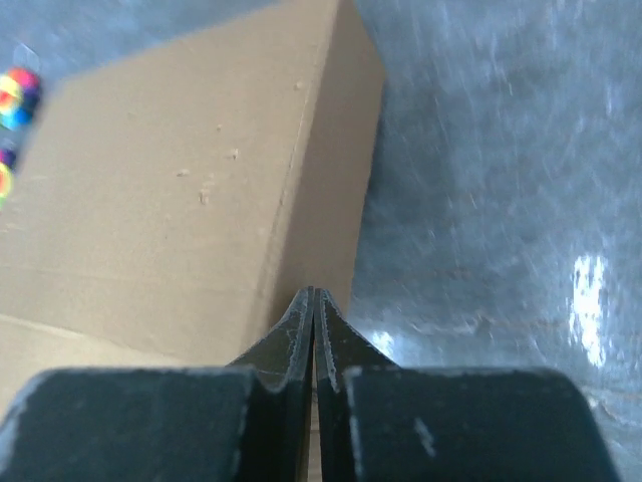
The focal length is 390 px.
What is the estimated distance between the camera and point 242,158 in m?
0.170

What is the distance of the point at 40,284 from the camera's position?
21.8 centimetres

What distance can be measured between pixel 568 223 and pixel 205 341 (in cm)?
17.8

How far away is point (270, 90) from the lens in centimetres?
17.5

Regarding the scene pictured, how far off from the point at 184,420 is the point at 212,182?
153 mm

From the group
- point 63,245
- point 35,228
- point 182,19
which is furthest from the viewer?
point 182,19

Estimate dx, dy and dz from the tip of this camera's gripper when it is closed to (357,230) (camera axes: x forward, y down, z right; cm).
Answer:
(5.7, -2.7, 2.2)

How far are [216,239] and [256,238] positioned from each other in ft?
0.068

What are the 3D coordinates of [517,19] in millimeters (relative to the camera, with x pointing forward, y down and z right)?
(199, -114, 101)

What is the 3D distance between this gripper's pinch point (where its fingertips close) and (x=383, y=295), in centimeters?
10.2

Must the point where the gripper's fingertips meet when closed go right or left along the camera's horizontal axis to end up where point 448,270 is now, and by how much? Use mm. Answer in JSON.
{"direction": "right", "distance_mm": 75}

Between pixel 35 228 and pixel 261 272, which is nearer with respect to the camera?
pixel 261 272

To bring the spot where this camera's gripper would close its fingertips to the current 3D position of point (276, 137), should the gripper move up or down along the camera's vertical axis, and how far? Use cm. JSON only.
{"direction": "up", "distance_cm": 6.5}

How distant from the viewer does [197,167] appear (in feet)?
0.598

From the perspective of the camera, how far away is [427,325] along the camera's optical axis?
228mm

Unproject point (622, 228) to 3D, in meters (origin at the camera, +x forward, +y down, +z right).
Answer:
(0.181, -0.006, 0.142)

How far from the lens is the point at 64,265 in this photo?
212mm

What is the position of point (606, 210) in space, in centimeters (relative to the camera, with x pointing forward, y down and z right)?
(18.4, -1.5, 13.6)

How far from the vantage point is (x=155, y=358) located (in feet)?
0.518

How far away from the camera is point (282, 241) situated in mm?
149

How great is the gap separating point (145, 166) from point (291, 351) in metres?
0.156

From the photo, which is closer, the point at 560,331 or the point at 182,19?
the point at 560,331

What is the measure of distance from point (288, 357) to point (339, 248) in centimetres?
10.8

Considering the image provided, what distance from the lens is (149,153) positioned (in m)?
0.204

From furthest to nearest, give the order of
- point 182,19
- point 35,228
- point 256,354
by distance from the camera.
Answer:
point 182,19
point 35,228
point 256,354

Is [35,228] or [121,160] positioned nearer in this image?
[121,160]

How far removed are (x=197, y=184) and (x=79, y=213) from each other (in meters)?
0.091
